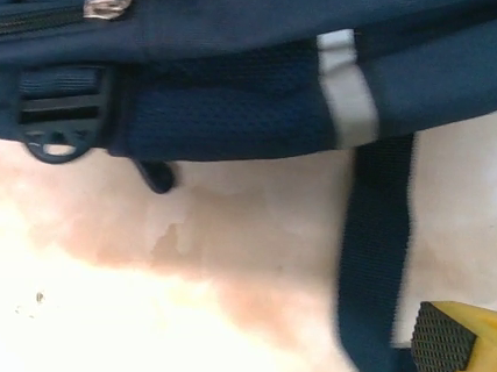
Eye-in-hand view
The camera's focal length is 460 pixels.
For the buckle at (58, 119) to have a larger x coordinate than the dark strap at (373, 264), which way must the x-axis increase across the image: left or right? Left.
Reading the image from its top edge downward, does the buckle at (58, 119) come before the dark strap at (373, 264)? Yes.
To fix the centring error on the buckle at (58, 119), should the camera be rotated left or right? Left.
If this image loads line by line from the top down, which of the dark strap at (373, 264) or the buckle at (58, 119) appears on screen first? The buckle.
